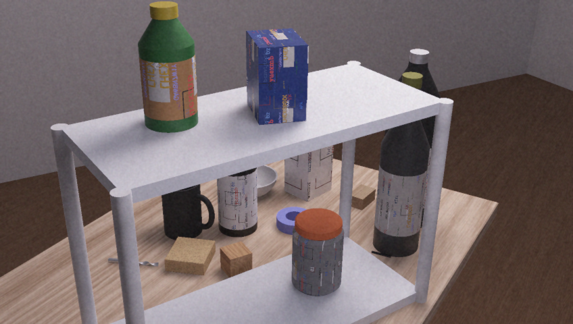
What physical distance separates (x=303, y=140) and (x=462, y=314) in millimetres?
1797

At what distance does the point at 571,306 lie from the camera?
93.81 inches

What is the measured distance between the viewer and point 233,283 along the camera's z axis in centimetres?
99.3

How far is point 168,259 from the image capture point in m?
1.036

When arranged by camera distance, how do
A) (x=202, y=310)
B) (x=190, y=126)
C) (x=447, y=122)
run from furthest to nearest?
(x=202, y=310), (x=447, y=122), (x=190, y=126)

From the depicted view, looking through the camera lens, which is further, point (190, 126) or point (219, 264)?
point (219, 264)

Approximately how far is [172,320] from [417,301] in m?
0.359

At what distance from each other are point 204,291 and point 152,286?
91 millimetres

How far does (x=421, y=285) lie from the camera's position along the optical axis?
3.182 feet

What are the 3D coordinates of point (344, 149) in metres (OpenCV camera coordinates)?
(0.092, -0.020, 1.041)

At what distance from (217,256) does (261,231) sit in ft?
0.345

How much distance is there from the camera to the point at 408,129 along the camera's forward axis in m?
1.004

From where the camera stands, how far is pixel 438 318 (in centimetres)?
231.1

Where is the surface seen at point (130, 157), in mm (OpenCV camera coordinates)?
(-163, -5, 693)

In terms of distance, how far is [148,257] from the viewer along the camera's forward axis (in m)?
1.080

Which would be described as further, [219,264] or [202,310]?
[219,264]

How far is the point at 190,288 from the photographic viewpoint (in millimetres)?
1008

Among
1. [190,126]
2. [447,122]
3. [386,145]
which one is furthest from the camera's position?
[386,145]

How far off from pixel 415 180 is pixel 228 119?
1.216 ft

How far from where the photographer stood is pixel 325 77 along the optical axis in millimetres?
924

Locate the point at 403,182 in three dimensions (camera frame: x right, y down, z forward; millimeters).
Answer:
(181, 32, 1027)

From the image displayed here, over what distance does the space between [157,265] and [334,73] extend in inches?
16.33

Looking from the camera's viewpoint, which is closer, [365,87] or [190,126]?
[190,126]
